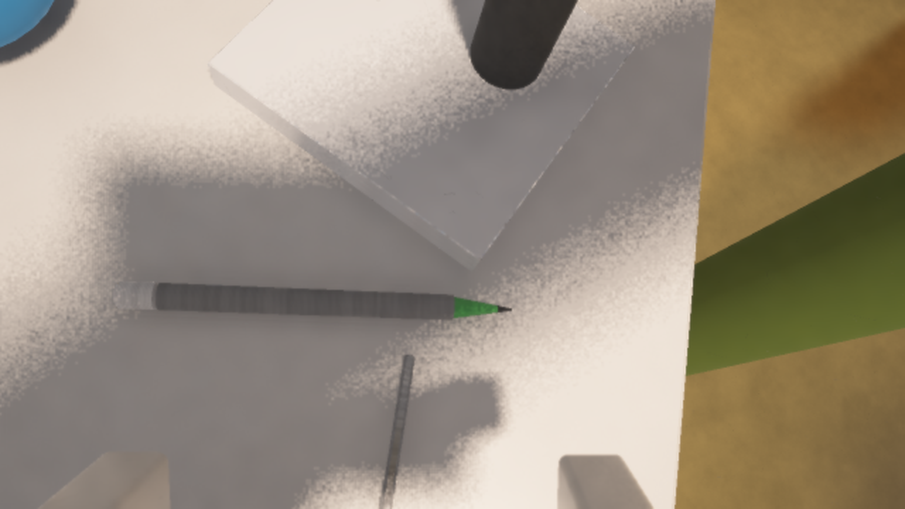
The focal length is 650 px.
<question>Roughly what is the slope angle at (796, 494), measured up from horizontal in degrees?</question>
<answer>0</answer>
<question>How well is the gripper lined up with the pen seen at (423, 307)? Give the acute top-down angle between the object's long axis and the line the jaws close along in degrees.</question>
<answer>0</answer>
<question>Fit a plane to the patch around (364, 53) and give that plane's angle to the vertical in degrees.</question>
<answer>90</answer>
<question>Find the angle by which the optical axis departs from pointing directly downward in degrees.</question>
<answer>19</answer>
